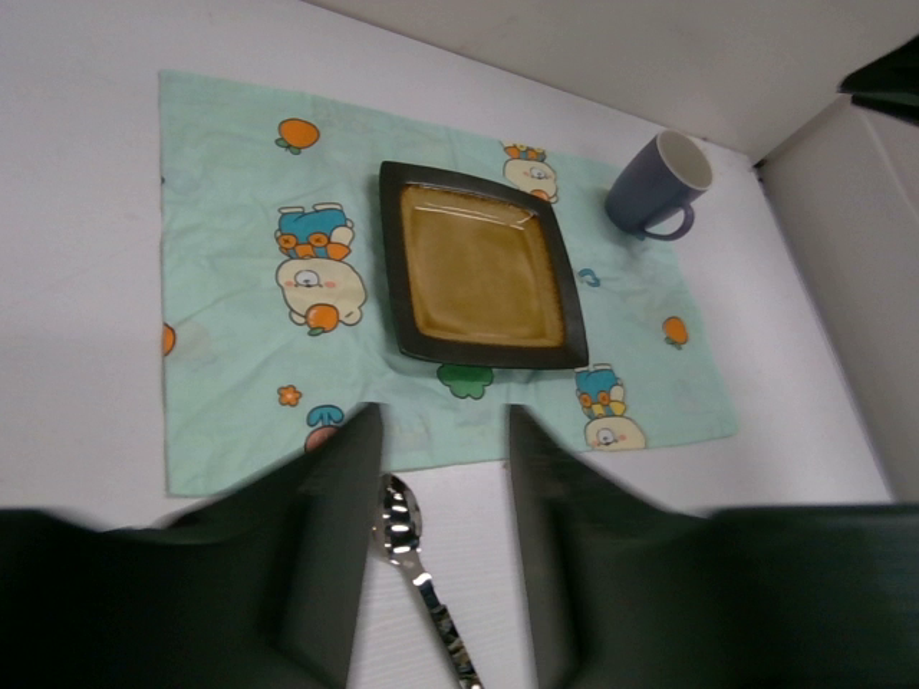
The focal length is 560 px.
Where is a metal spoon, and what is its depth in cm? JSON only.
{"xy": [397, 530], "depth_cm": 37.9}
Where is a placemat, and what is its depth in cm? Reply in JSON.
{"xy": [269, 168], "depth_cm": 47.1}
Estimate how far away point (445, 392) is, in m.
0.463
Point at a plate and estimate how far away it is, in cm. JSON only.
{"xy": [483, 290], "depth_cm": 51.8}
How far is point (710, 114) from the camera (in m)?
0.814
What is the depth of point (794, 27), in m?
0.696
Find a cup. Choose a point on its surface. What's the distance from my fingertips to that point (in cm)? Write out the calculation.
Where the fingertips would meet: at (441, 413), depth ≈ 14.9 cm
Cup: at (668, 175), depth ≈ 58.2 cm
Ahead = object depth − fingertip depth = 58.2 − 14.9 = 43.3 cm
Right of the fingertips ≈ 21.9 cm
Down from the fingertips ≈ -20.0 cm
Total distance = √(ahead² + right² + down²) = √(43.3² + 21.9² + (-20.0)²) = 52.5 cm
